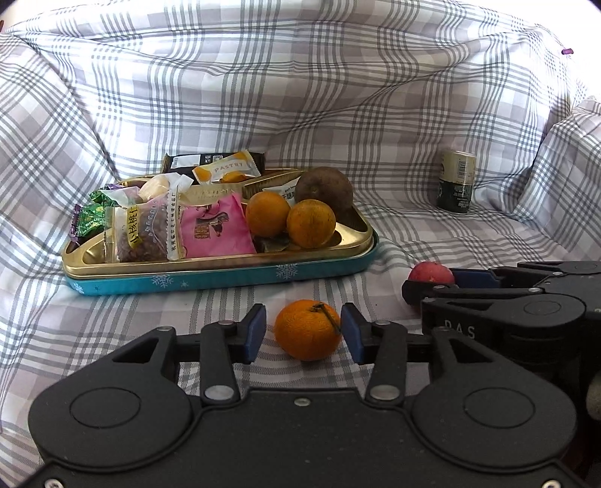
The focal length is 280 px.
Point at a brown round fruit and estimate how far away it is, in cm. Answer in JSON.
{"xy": [324, 189], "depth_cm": 25.9}
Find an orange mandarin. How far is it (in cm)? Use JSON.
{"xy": [307, 329], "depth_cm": 15.5}
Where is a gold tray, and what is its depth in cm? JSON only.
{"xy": [349, 246], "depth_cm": 23.0}
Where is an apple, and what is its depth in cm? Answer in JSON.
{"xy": [431, 273], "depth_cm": 19.3}
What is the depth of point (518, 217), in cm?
37.3
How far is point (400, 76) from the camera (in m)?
0.317
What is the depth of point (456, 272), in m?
0.199
